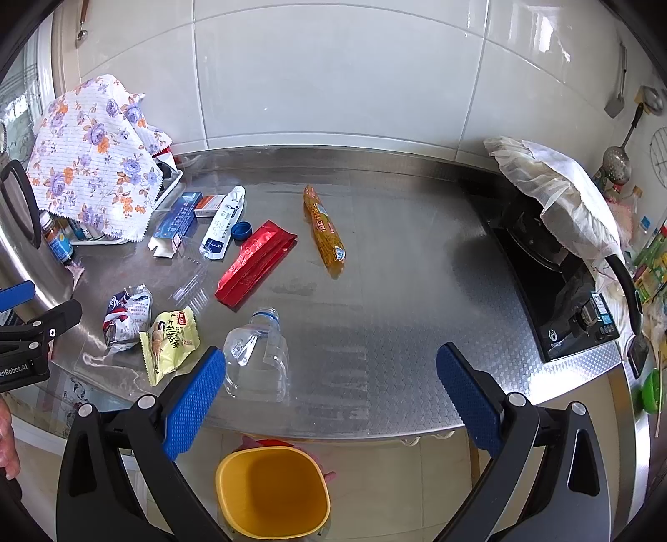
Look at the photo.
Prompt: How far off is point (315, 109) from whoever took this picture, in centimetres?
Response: It's 44.0 centimetres away.

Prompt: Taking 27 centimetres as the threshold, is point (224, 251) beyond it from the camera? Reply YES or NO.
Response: YES.

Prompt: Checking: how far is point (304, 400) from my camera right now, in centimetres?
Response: Close to 22.7 centimetres.

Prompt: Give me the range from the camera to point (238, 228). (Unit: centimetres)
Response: About 37.5 centimetres from the camera.

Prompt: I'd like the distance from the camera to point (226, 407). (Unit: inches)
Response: The depth is 8.4 inches.

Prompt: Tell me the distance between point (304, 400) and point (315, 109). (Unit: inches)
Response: It comes to 19.8 inches.

